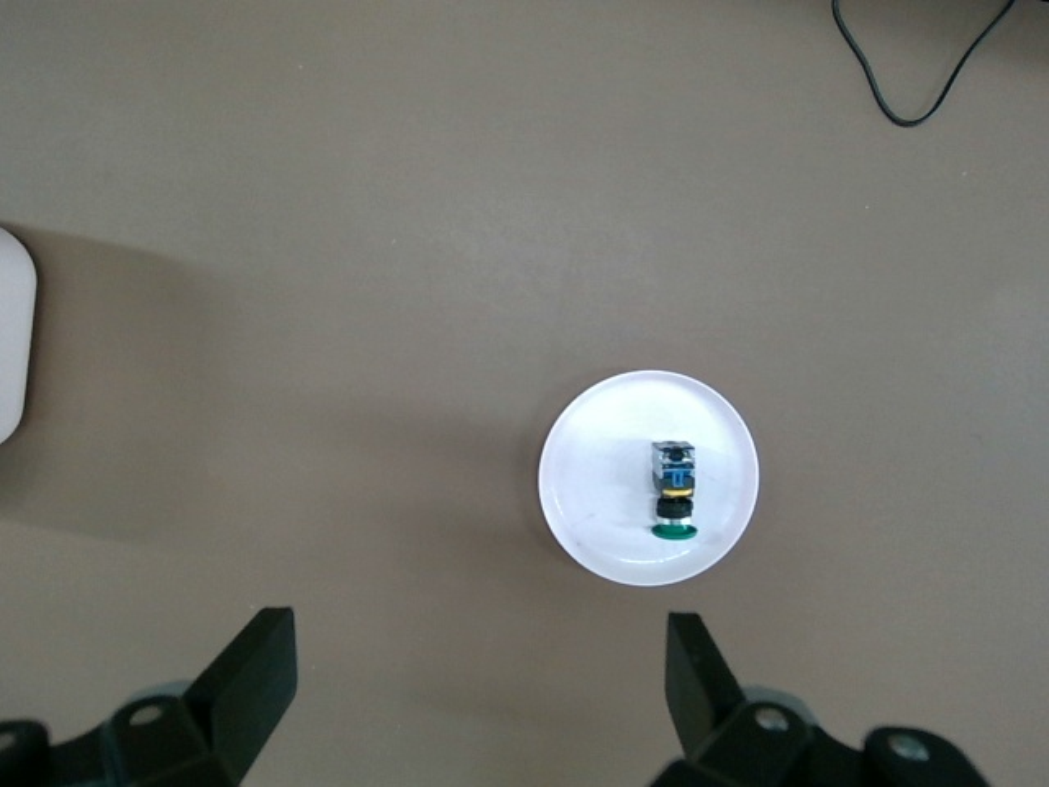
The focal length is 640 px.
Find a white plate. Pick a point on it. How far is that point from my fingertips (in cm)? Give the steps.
Where the fingertips would meet: at (486, 627), depth ≈ 16.4 cm
White plate: at (595, 466), depth ≈ 54.6 cm
Ahead = object depth − fingertip depth = 54.6 − 16.4 = 38.2 cm
Right of the fingertips ≈ 6.8 cm
Down from the fingertips ≈ 0.1 cm
Straight-line distance = √(ahead² + right² + down²) = √(38.2² + 6.8² + 0.1²) = 38.8 cm
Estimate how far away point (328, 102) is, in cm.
52.5
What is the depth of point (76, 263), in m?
0.542
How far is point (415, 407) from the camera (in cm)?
54.9
